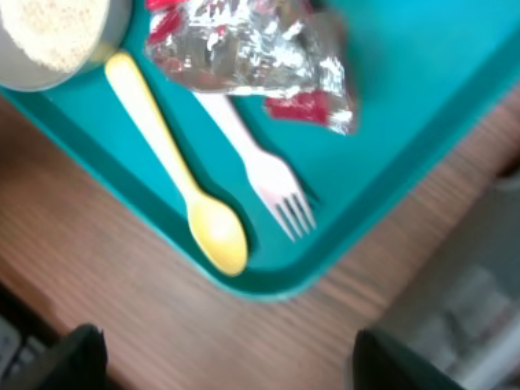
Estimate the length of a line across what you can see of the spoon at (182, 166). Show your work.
Real span ≈ 16.1 cm
Edge pixels: (120, 52), (241, 273)
Span in pixels = √((241 - 120)² + (273 - 52)²) = 252 px
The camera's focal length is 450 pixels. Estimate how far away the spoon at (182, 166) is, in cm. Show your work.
Distance = focal length · real span / span in pixels = 450 · 16.1 / 252 = 28.8 cm
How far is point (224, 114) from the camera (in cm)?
27.3
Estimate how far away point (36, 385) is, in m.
0.065
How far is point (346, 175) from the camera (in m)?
0.267
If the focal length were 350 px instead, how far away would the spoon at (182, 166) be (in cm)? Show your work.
Distance = focal length · real span / span in pixels = 350 · 16.1 / 252 = 22.4 cm
